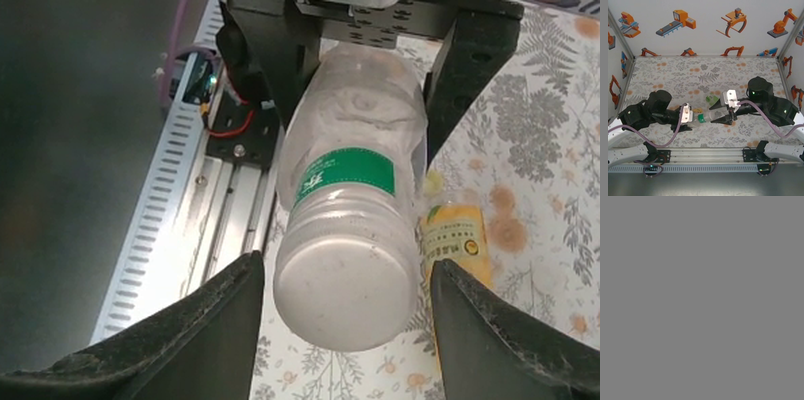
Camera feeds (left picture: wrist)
Q: Compute the distance along the gripper's forward axis from the finger tips to the amber bottle @ [458, 241]. I need it in inches. Use a full sentence.
A: The approach-axis offset between the TCP and the amber bottle @ [458, 241] is 8.5 in.
Q: From the wrist camera, does the amber bottle @ [458, 241] show up left or right of the gripper? Use a full sentence.
A: With the gripper as reference, the amber bottle @ [458, 241] sits to the right.
